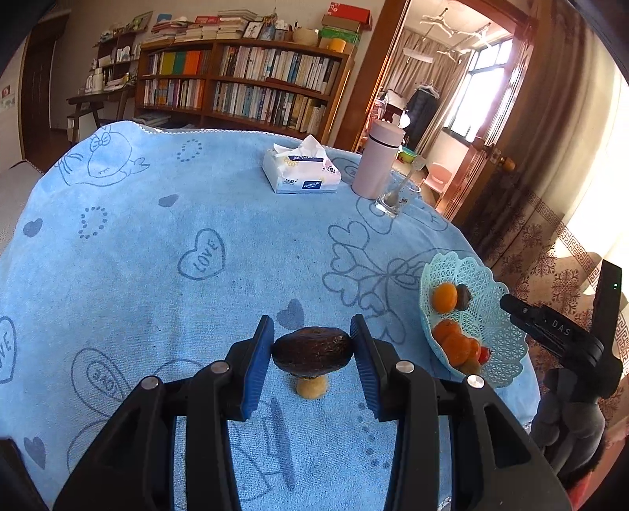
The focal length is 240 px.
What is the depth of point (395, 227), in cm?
43.1
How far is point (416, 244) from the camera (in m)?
0.416
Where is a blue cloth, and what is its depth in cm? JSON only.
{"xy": [157, 274], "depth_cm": 23.1}
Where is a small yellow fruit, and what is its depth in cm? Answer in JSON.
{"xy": [311, 387], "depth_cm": 18.8}
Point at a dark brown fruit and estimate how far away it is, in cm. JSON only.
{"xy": [312, 351], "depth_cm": 10.7}
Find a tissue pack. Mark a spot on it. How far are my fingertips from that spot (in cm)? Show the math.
Where the fingertips would meet: pixel (311, 322), depth ≈ 13.1 cm
Tissue pack: pixel (301, 172), depth ≈ 39.3 cm
Ahead = object depth - fingertip depth = 39.3 - 13.1 = 26.2 cm
Right of the fingertips ≈ -1.9 cm
Down from the fingertips ≈ -18.2 cm
Distance = sqrt(ahead^2 + right^2 + down^2) = sqrt(26.2^2 + (-1.9)^2 + (-18.2)^2) = 32.0 cm
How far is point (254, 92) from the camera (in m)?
1.174
